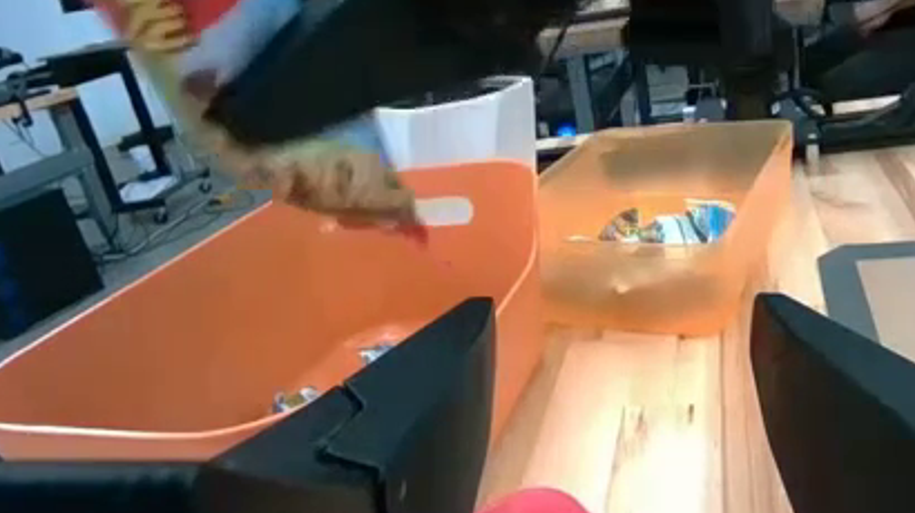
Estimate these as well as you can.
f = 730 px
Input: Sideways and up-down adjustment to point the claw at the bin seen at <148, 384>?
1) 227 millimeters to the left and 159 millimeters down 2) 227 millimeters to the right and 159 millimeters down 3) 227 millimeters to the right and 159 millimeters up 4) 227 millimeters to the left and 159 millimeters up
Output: 1
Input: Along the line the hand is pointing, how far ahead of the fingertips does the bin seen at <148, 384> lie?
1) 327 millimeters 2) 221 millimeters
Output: 2
